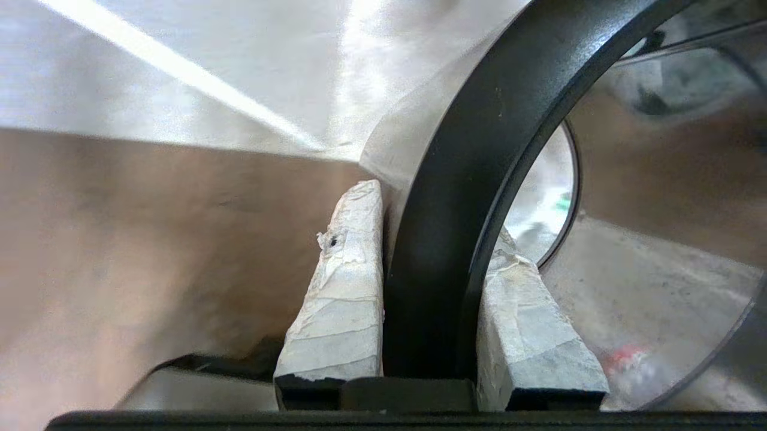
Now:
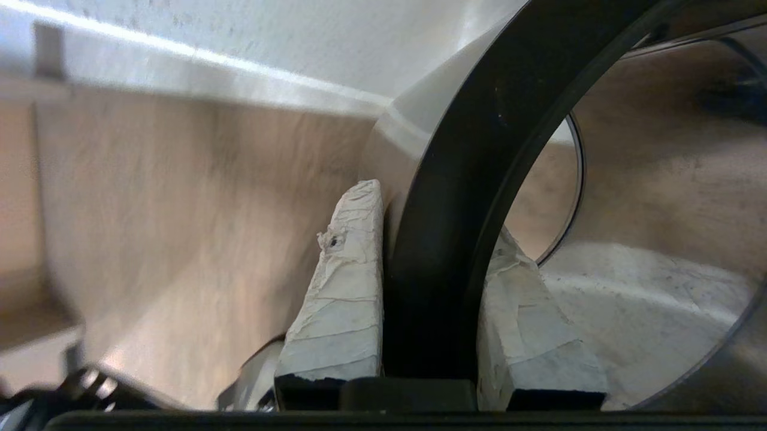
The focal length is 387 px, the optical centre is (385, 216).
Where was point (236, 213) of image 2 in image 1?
[107, 255]
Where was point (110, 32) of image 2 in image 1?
out of view
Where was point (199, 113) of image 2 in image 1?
[65, 150]
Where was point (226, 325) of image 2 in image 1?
[84, 389]
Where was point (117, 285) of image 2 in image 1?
out of view
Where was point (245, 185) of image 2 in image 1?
[119, 223]
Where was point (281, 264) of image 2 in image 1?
[160, 306]
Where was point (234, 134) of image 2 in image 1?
[108, 171]
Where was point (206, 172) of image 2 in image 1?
[69, 212]
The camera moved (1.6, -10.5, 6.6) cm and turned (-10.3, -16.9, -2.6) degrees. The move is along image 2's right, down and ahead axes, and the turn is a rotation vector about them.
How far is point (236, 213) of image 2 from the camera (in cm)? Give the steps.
In image 1: (107, 255)
Lens distortion: small
With the camera's turn undone = (107, 255) rotated by (10.3, 16.9, 2.6) degrees = (254, 176)
Parallax in y = 176 - 213 = -37 px
Pixels from centre = 176 - 216 = -40 px
Depth = (focal length * move down - pixels from centre * move ahead) / parallax = (387 * (-10.5) - (-40) * 6.6) / (-37) = (-4063.5 - (-264)) / (-37) = -3799.5 / (-37) = 102.7 cm
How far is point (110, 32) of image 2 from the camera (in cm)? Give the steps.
In image 1: out of view, so can't triangulate
Estimated depth: about 117.3 cm
